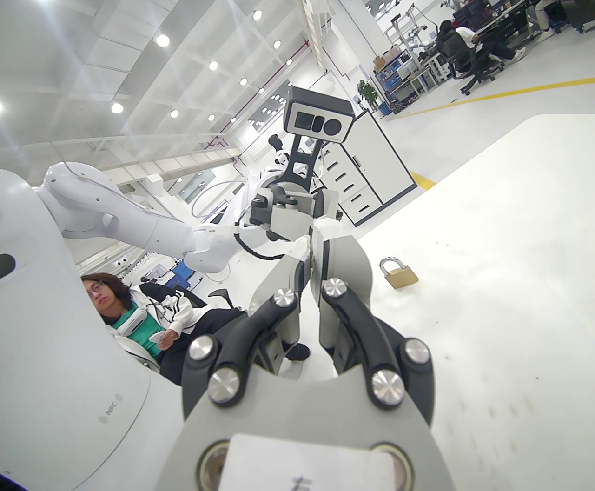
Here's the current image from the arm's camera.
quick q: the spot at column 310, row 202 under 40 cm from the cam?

Yep.

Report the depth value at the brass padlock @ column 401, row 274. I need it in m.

0.362 m.

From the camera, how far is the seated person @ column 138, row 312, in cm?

135.4 cm.

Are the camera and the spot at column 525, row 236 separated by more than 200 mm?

Yep.

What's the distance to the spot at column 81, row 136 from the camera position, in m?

3.206 m.

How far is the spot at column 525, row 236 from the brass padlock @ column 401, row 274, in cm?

16.7 cm.

